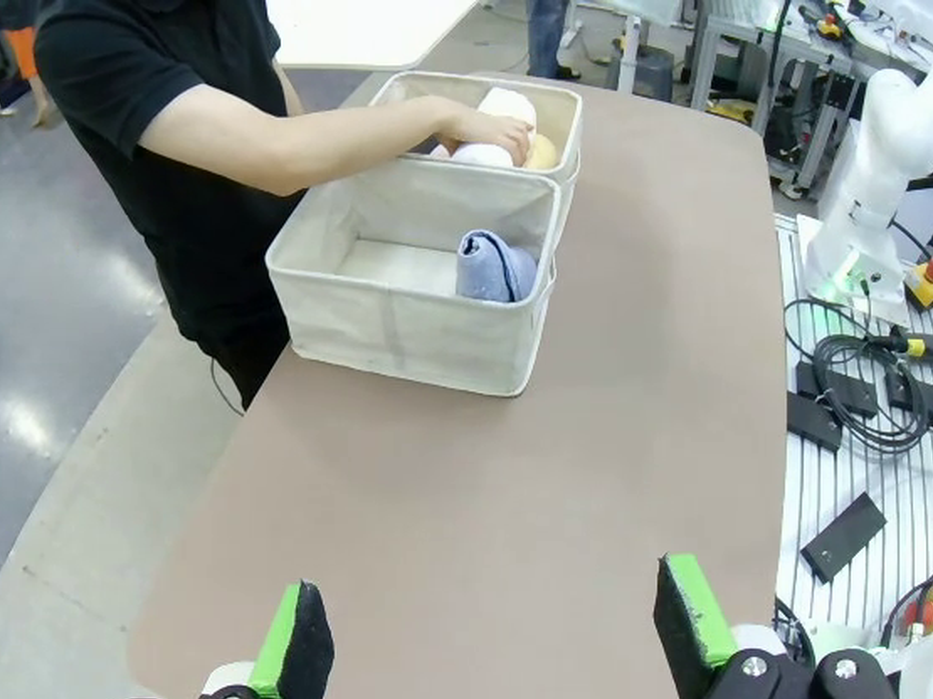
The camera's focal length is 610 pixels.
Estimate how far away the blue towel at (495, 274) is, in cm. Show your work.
True size ~ 5.9 cm
Edges: (493, 299), (500, 237)
Size in pixels = sqrt((500 - 493)**2 + (299 - 237)**2) = 62 px
Depth = focal length * true size / size in pixels = 610 * 5.9 / 62 = 58.0 cm
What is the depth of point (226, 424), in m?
1.704
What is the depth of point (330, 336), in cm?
66.2
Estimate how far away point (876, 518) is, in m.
0.675
